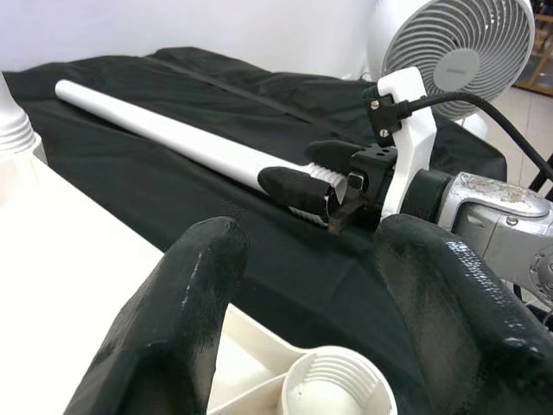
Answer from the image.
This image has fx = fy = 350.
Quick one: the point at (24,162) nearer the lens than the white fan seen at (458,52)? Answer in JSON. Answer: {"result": true}
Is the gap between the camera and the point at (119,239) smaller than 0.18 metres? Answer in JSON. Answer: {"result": false}
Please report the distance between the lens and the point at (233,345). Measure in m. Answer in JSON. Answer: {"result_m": 0.206}
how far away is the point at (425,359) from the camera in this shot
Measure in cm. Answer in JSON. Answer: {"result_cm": 7.3}
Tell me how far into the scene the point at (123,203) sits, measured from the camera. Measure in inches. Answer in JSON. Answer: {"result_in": 11.6}
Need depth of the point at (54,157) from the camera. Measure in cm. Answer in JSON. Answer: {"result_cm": 33.7}
